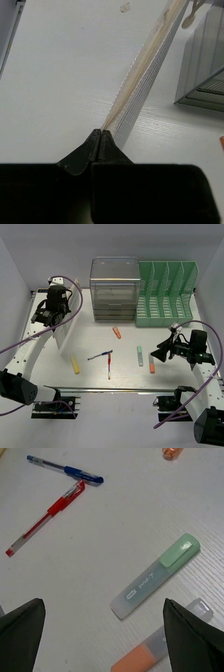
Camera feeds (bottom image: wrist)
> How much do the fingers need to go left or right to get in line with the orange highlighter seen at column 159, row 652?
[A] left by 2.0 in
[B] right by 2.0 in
B
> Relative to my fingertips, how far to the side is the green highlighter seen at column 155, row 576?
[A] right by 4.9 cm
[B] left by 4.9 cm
A
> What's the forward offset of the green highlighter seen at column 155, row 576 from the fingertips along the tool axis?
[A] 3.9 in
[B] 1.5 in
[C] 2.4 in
A
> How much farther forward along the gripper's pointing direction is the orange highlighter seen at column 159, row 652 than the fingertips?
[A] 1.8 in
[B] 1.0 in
B
